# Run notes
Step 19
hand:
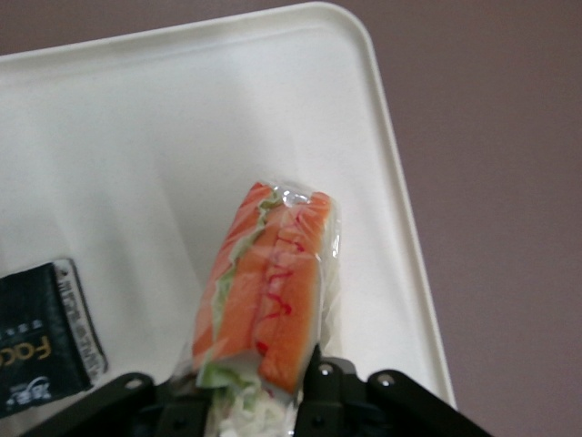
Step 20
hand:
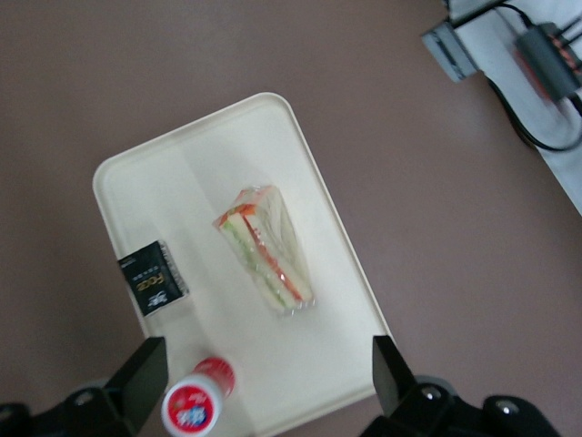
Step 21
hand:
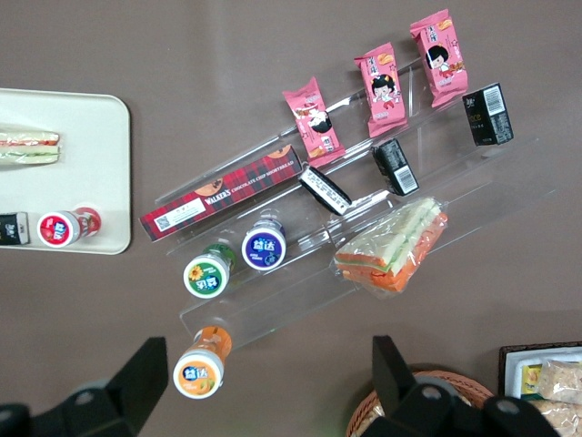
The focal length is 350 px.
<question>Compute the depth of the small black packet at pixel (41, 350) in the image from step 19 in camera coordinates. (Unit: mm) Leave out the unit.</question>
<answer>184</answer>
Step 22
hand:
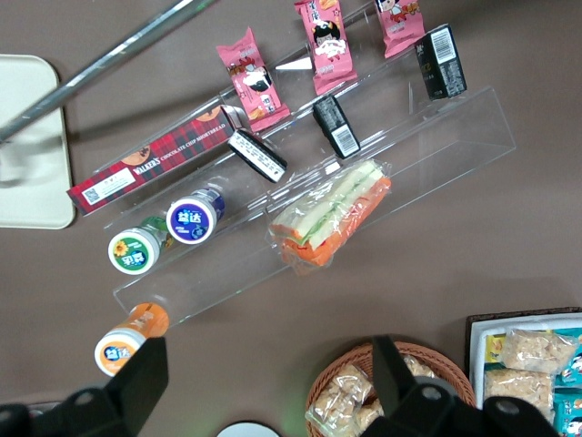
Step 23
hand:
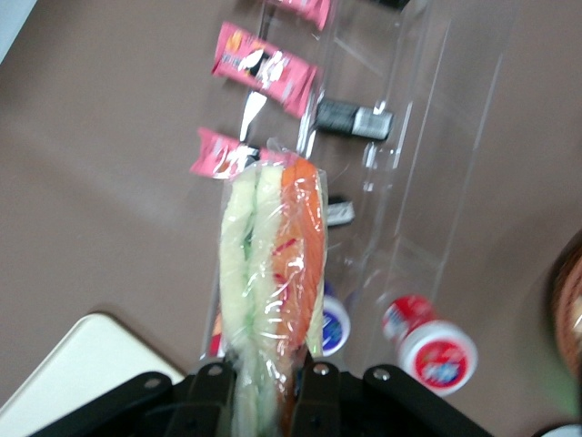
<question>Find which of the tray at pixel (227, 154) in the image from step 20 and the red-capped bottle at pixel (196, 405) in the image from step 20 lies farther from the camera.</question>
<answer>tray</answer>
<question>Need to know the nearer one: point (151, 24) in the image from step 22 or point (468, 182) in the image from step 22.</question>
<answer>point (151, 24) in the image from step 22</answer>
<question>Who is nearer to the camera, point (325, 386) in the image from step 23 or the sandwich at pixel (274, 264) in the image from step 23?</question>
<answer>point (325, 386) in the image from step 23</answer>
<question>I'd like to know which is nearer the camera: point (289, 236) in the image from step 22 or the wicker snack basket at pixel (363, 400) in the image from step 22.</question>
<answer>point (289, 236) in the image from step 22</answer>
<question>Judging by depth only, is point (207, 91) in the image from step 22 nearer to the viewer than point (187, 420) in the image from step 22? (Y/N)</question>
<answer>Y</answer>
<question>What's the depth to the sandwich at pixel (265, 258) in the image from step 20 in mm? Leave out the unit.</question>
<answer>352</answer>
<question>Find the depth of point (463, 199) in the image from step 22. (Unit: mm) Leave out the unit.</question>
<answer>565</answer>
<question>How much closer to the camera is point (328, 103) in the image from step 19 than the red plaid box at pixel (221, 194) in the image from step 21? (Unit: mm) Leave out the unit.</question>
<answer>257</answer>
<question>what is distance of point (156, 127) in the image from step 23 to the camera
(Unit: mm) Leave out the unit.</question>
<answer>468</answer>
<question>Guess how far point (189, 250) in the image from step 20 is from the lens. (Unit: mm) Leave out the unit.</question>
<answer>428</answer>
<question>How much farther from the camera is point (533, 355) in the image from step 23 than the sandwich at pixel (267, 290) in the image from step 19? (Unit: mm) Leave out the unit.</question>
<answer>417</answer>
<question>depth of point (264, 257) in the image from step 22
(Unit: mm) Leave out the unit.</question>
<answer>590</answer>
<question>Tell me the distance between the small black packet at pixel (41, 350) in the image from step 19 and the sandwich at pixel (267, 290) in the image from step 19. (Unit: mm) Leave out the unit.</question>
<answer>154</answer>
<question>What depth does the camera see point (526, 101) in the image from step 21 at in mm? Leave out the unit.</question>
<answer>572</answer>
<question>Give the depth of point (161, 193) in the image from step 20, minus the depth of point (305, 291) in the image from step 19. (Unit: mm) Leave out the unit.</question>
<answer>322</answer>
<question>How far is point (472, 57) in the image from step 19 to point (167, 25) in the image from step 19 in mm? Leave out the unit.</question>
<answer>203</answer>
